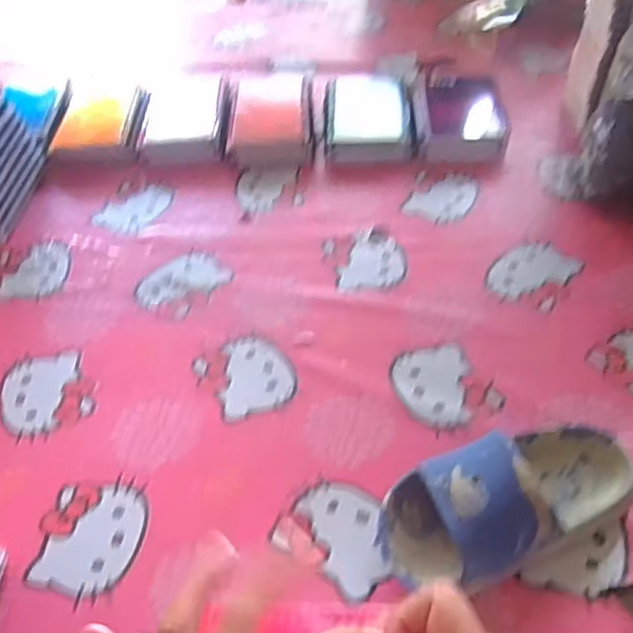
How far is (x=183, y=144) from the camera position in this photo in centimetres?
77.1

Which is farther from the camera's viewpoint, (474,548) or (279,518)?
(279,518)

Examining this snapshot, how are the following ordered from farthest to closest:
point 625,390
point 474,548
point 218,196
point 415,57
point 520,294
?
point 415,57, point 218,196, point 520,294, point 625,390, point 474,548

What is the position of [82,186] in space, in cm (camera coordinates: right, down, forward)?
(-25.5, -14.2, 75.1)

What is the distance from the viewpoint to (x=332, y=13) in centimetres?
100.9

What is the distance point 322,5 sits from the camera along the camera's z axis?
1.048 meters

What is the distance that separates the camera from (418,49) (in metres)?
0.936

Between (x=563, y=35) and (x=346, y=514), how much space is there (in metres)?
0.752

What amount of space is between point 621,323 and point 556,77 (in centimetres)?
43.0

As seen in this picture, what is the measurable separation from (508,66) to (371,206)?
1.107 feet

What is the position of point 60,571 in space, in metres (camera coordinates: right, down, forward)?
(-0.169, 0.169, 0.453)

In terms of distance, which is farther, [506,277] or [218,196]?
[218,196]

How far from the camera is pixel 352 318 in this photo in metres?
0.594

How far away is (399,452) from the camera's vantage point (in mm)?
498

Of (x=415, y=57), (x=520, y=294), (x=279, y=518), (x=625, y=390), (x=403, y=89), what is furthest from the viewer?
(x=415, y=57)

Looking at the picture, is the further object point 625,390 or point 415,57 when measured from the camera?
point 415,57

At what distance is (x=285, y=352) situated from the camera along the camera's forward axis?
569 mm

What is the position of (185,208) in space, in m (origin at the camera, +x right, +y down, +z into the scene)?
(-0.136, -0.112, 0.715)

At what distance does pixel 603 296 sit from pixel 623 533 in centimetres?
22.2

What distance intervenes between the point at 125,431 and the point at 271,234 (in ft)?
0.818

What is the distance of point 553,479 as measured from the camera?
1.525 feet

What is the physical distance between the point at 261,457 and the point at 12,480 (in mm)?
183

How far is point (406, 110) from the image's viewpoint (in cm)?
77.7
